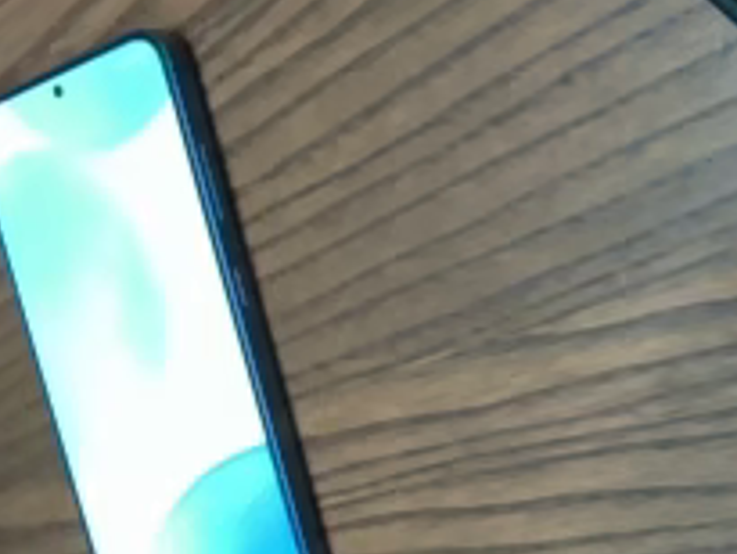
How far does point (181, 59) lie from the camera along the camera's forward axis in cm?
28.5

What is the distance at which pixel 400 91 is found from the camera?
0.26 m

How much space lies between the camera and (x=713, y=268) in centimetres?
22.1

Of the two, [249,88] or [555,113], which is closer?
[555,113]

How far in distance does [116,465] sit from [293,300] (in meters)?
0.07

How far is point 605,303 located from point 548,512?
0.160 feet

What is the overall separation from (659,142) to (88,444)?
0.571 feet

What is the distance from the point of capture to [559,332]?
242 mm

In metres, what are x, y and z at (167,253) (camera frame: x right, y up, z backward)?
(-0.047, 0.005, -0.289)

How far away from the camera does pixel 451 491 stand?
26.3 cm

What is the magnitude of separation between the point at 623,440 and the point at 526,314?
3.3cm

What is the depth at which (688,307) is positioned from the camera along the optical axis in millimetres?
225

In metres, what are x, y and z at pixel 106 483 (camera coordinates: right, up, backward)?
(-0.068, -0.055, -0.315)

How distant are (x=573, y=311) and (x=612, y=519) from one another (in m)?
0.04

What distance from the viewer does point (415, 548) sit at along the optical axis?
0.27m

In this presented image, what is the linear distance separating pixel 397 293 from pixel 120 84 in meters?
0.09

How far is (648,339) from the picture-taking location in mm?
231

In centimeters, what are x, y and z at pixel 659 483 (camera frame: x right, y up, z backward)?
(6.0, -4.3, -23.3)

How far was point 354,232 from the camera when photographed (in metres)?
0.27
